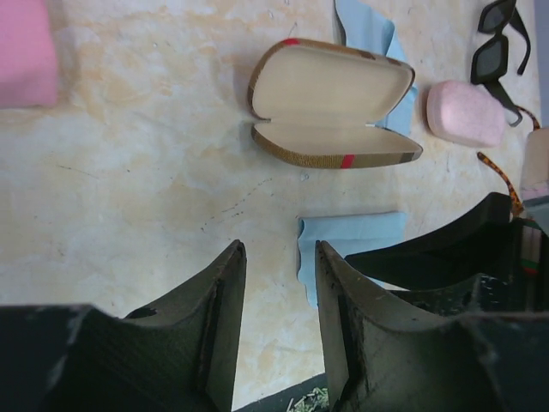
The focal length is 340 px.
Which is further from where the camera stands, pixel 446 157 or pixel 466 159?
pixel 466 159

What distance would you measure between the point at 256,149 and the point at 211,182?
4.5 cm

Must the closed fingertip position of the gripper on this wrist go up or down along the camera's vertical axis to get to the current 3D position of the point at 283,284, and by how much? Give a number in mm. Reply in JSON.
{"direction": "down", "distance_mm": 41}

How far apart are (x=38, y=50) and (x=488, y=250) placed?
24.2 cm

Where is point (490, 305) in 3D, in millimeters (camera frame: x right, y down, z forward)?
(90, 42, 142)

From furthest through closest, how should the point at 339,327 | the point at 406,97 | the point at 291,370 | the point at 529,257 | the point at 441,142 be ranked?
the point at 441,142, the point at 406,97, the point at 291,370, the point at 529,257, the point at 339,327

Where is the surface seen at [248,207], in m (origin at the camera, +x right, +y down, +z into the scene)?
(-0.022, 0.001, 0.243)

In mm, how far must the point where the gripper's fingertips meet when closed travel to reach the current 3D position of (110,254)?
105

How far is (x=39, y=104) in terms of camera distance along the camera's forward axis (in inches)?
6.38

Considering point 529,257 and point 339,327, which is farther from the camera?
point 529,257

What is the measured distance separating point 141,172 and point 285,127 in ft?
0.361

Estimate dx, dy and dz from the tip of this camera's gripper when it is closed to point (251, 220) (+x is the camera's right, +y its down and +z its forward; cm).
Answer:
(-2.1, -0.9, 9.5)

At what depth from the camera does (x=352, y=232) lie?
304 mm

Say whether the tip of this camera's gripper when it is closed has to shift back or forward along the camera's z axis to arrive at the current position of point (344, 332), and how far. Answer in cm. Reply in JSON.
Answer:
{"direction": "back", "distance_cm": 6.9}

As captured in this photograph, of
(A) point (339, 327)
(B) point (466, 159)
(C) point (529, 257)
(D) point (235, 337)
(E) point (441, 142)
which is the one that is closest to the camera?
(A) point (339, 327)

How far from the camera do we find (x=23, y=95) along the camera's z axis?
0.502 ft

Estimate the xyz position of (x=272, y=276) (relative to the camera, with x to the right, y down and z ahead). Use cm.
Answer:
(-0.5, 5.3, 25.3)

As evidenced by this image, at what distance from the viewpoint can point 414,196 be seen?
36.7 centimetres

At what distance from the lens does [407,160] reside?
0.273m

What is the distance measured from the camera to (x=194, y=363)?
2.54 inches

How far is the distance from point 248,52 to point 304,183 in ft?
0.355

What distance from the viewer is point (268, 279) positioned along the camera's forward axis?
25.0 centimetres

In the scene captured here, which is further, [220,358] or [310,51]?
[310,51]

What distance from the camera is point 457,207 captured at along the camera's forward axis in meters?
0.420

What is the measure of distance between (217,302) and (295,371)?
0.206 meters

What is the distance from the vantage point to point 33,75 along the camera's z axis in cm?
14.9
